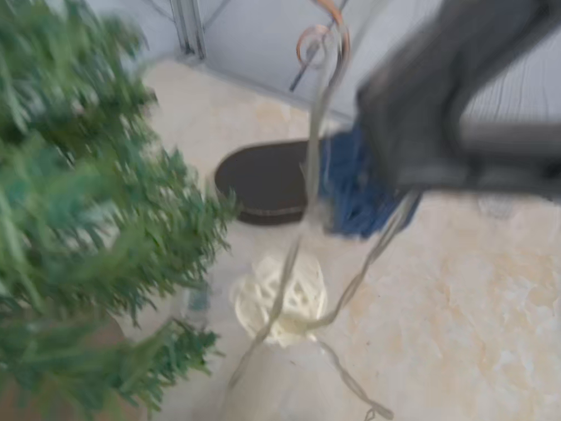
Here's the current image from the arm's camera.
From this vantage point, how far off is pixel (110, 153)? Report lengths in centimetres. It's about 14.6 centimetres away.
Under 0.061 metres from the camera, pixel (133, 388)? no
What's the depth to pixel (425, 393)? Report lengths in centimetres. Estimated at 27.7 centimetres.
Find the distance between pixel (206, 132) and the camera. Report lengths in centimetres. About 53.2 centimetres from the camera.
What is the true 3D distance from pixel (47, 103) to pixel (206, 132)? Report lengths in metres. My estimate is 0.413 metres.
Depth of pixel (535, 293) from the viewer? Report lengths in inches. Roughly 13.4 inches from the viewpoint.
